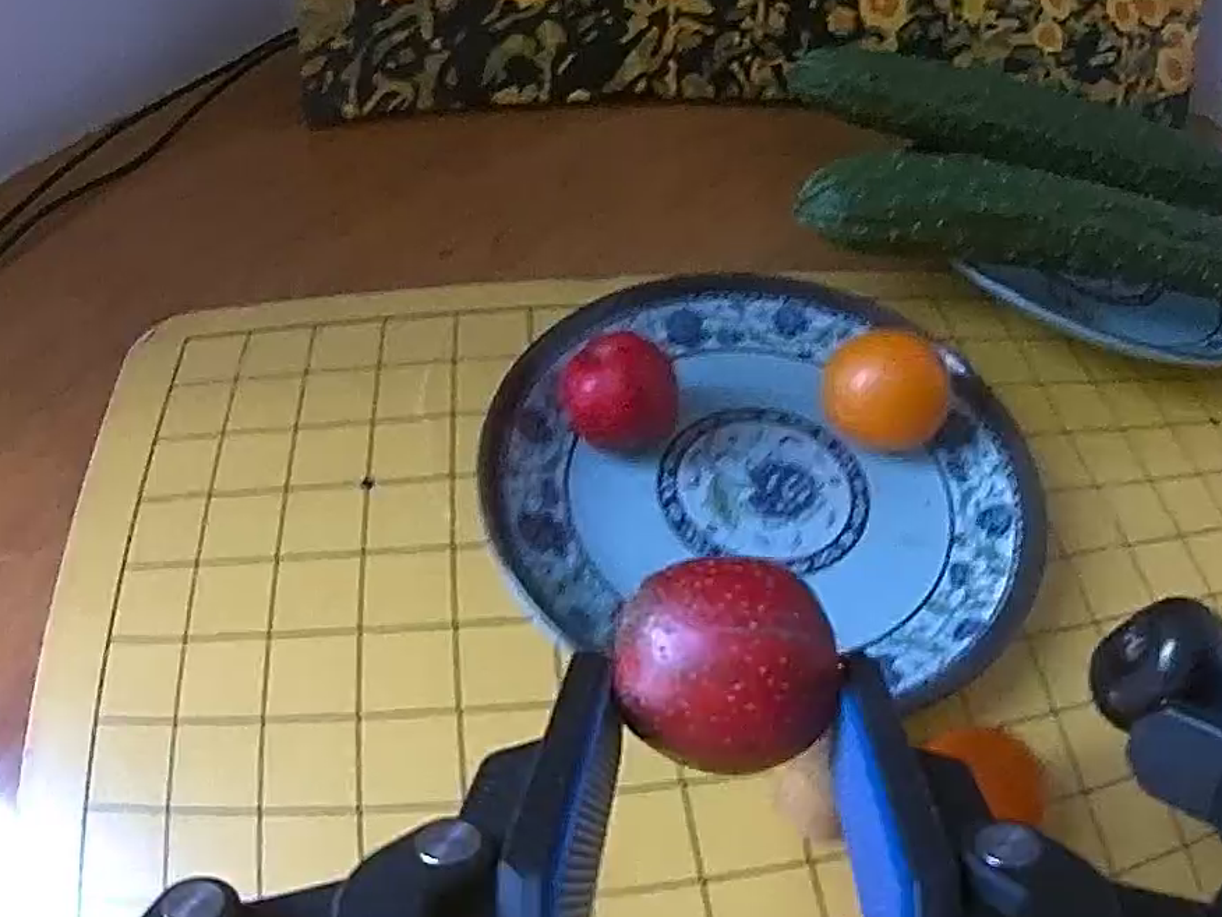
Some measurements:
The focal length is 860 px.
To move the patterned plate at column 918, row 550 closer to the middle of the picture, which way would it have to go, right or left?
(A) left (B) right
(A) left
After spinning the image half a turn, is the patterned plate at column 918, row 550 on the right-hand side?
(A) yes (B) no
(B) no
